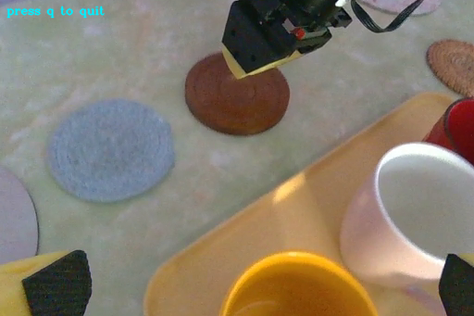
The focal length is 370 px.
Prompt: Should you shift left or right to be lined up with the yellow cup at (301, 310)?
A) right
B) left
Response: A

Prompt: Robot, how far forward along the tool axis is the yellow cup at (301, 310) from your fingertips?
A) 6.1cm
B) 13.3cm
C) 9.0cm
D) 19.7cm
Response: C

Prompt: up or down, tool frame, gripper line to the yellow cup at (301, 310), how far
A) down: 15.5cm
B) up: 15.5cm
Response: A

